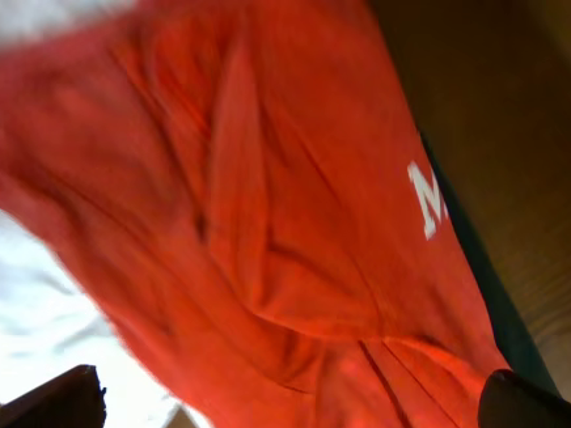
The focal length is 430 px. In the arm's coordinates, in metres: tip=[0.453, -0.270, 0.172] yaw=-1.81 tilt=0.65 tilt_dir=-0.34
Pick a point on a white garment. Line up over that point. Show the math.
White garment: pixel (1, 322)
Where the gripper would land: (271, 350)
Offset right in the image: about -0.159 m
Offset up in the image: about 0.015 m
Image right, in the arm's axes = (cos(yaw), sin(yaw)) = (cos(-1.81), sin(-1.81)) = (-0.237, -0.972)
Image up, in the arm's axes = (-sin(yaw), cos(yaw)) = (0.972, -0.237)
Move = offset right * image right + offset up * image up = -0.159 * (-0.237, -0.972) + 0.015 * (0.972, -0.237) = (0.052, 0.151) m
Goal = tip + move = (0.453, -0.270) + (0.052, 0.151) = (0.505, -0.119) m
Distance to move = sqrt(0.052^2 + 0.151^2) = 0.160 m
Already lined up (within 0.02 m)? 0.160 >= 0.02, so no
